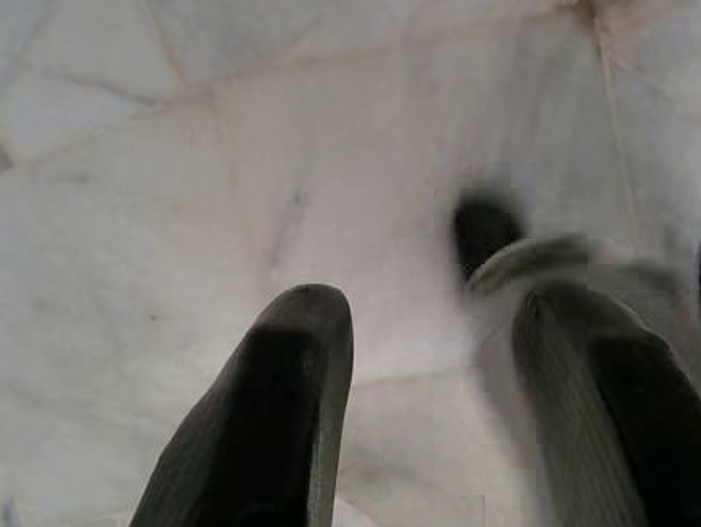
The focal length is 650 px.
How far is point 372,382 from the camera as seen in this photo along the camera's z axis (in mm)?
674

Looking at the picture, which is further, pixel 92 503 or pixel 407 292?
pixel 92 503

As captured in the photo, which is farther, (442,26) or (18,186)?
(18,186)

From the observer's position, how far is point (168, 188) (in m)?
0.67

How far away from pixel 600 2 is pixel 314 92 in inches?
11.15

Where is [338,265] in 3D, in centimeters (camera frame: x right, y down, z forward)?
(-1.2, 0.2, 66.1)

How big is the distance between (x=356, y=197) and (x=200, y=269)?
17.8cm

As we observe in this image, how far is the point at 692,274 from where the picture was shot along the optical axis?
0.62 m

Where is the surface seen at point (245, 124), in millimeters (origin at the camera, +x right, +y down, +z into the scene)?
(-104, -138, 653)

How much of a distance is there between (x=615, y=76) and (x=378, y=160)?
0.24 m

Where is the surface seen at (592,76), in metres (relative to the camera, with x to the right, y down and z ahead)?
(0.229, -0.177, 0.603)

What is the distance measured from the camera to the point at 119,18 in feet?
2.15

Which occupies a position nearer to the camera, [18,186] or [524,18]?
[524,18]

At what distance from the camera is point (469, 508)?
679 millimetres

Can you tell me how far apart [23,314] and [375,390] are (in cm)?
38.7

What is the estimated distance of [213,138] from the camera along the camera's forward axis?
65.9 cm

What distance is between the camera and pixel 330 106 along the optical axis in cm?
64.0

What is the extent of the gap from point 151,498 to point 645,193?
0.63m

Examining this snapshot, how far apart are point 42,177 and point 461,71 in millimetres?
441

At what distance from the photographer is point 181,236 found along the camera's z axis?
67.9 centimetres

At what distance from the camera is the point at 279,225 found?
66.3 centimetres
